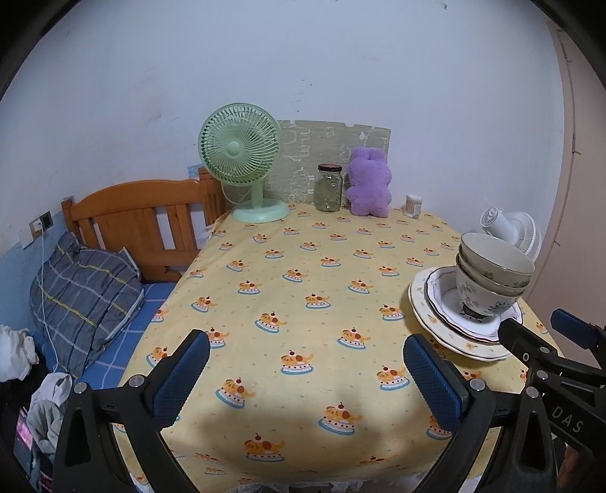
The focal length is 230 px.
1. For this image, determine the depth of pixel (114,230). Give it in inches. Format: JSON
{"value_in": 30.5}
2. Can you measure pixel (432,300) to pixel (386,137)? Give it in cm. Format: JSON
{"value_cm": 60.5}
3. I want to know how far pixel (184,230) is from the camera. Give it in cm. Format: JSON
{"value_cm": 79.9}
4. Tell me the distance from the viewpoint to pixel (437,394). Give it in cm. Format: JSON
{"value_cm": 6.8}
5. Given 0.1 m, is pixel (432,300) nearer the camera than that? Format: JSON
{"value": false}
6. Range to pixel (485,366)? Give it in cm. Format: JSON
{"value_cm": 22.9}
